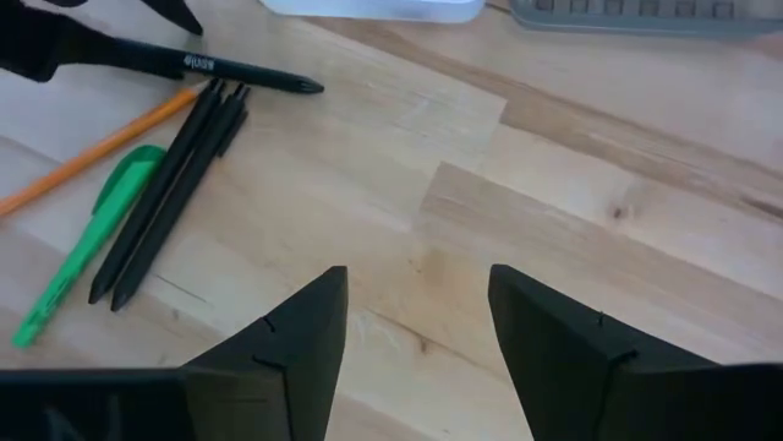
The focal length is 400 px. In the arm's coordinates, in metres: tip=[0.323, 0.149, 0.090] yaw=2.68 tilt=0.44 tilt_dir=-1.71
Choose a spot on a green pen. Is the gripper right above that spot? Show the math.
Green pen: pixel (126, 181)
Where the gripper would land: (439, 267)
Error right in the picture: about -0.173 m
Error up in the picture: about 0.047 m
Picture right, in the arm's axes = (cos(yaw), sin(yaw)) = (cos(2.68), sin(2.68)) = (-0.895, 0.445)
Picture up, in the arm's axes = (-sin(yaw), cos(yaw)) = (-0.445, -0.895)
Move = error right * picture right + error up * picture up = -0.173 * (-0.895, 0.445) + 0.047 * (-0.445, -0.895) = (0.134, -0.119) m
Target = tip + move = (0.323, 0.149) + (0.134, -0.119) = (0.457, 0.030) m
Length of the move = sqrt(0.134^2 + (-0.119)^2) = 0.179 m
Lined up (within 0.02 m)? 0.179 >= 0.02, so no
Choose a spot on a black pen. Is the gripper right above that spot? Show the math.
Black pen: pixel (222, 129)
Where the gripper would land: (439, 267)
Error right in the picture: about -0.120 m
Error up in the picture: about 0.077 m
Picture right, in the arm's axes = (cos(yaw), sin(yaw)) = (cos(2.68), sin(2.68)) = (-0.895, 0.445)
Picture up, in the arm's axes = (-sin(yaw), cos(yaw)) = (-0.445, -0.895)
Move = error right * picture right + error up * picture up = -0.120 * (-0.895, 0.445) + 0.077 * (-0.445, -0.895) = (0.073, -0.122) m
Target = tip + move = (0.323, 0.149) + (0.073, -0.122) = (0.396, 0.027) m
Length of the move = sqrt(0.073^2 + (-0.122)^2) = 0.142 m
Lined up (within 0.02 m)? 0.142 >= 0.02, so no
